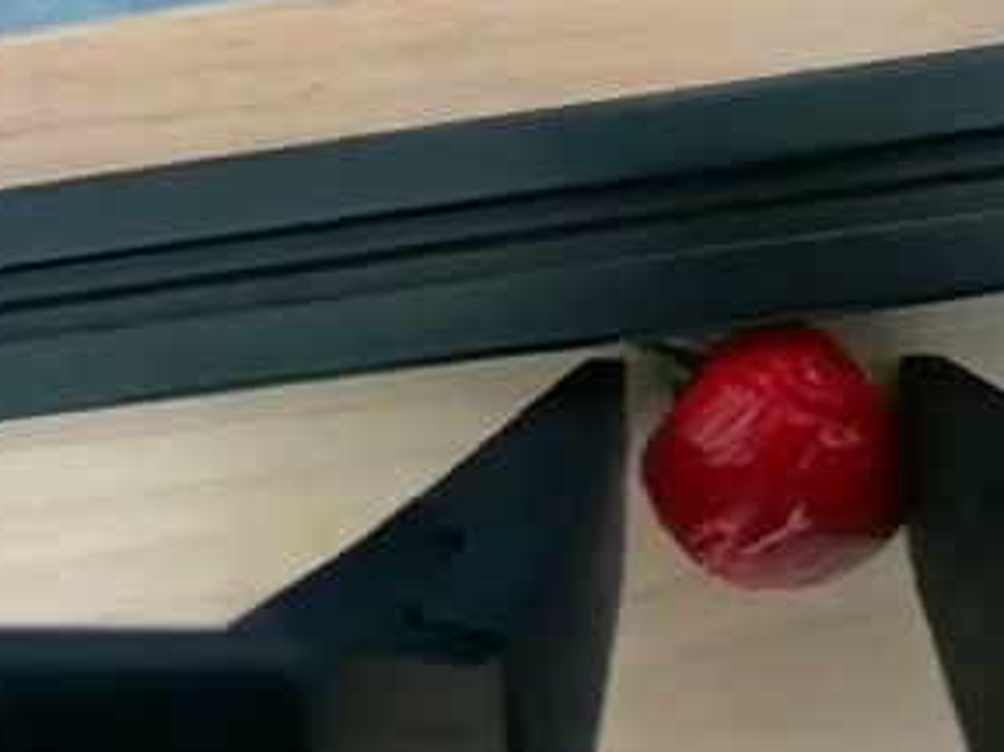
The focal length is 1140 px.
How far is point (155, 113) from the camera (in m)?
0.11
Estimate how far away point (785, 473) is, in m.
0.09
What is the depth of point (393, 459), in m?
0.11
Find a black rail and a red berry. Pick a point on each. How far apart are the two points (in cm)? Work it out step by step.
Black rail: pixel (550, 201), depth ≈ 9.6 cm
Red berry: pixel (774, 452), depth ≈ 9.0 cm
Offset in the image plane ≈ 2.7 cm
Depth offset = 9.6 - 9.0 = 0.6 cm
Straight-line distance = sqrt(offset in the image plane^2 + depth offset^2) = sqrt(2.7^2 + 0.6^2) = 2.8 cm
